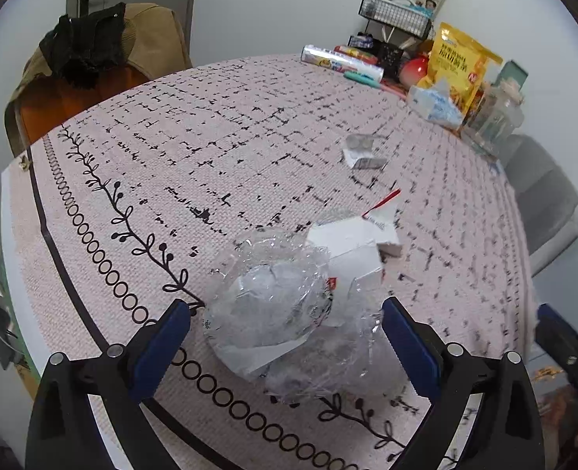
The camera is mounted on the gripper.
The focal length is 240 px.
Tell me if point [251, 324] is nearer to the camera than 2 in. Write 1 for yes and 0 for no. 0
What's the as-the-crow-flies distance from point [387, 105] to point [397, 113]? 1.2 in or so.
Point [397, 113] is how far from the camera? Close to 15.4 in.
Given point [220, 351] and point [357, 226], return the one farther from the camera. That's point [357, 226].
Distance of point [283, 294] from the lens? The camera is 4.1 in from point [283, 294].
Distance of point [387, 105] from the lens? It's roughly 15.8 in from the lens.
